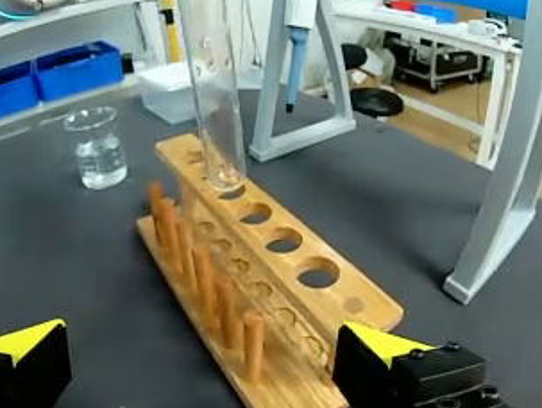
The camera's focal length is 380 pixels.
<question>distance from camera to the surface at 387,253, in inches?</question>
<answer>roughly 12.5 in</answer>
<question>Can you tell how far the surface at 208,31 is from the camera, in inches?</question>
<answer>roughly 5.6 in</answer>
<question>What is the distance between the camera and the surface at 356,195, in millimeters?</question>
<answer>roughly 392 mm</answer>
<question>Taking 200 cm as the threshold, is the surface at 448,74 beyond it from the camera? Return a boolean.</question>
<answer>true</answer>
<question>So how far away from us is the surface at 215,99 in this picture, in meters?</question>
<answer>roughly 0.160 m</answer>
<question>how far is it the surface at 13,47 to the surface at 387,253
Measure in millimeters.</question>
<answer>roughly 2305 mm</answer>
